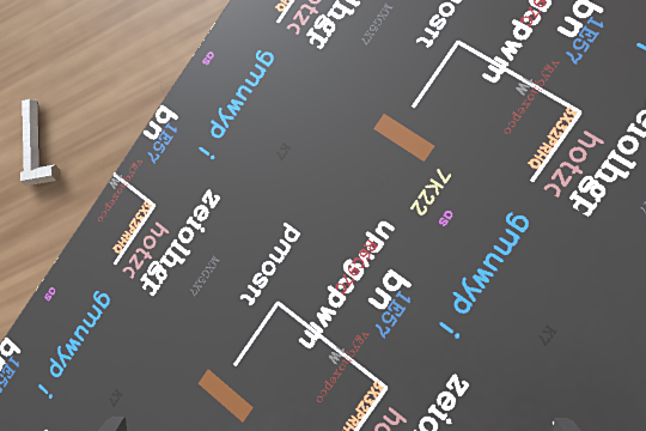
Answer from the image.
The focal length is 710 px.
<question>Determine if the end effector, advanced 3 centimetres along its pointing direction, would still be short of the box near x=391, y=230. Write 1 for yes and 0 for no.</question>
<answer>1</answer>
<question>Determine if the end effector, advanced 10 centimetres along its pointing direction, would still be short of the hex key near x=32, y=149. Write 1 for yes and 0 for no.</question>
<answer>1</answer>
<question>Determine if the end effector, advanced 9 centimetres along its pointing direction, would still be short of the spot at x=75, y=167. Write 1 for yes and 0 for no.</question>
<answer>1</answer>
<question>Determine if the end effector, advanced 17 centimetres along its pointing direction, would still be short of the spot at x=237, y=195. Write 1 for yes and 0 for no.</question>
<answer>0</answer>
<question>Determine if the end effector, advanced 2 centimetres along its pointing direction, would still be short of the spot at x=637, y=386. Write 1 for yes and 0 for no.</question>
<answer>1</answer>
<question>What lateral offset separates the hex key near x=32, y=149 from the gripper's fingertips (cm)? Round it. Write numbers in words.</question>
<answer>Left by twelve centimetres</answer>
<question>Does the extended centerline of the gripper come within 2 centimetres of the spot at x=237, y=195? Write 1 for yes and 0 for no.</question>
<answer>0</answer>
